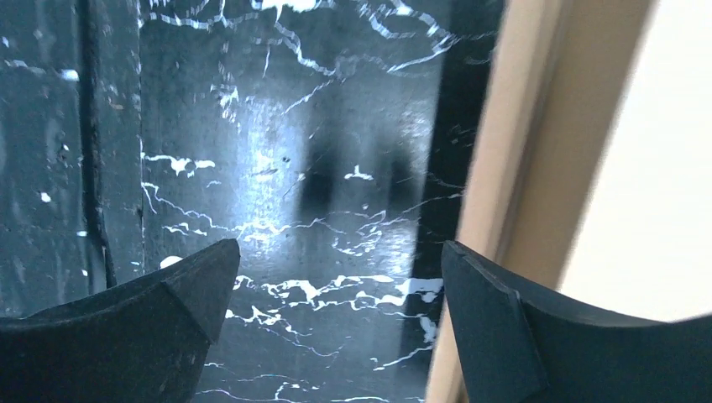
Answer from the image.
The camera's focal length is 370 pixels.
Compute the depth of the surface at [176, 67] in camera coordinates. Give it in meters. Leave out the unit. 0.208
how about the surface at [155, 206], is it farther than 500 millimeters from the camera no
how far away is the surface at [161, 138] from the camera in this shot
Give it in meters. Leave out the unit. 0.216
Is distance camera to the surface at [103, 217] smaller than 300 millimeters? yes
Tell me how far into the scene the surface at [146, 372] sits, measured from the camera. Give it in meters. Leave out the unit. 0.083
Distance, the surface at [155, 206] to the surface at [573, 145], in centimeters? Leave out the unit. 23.3
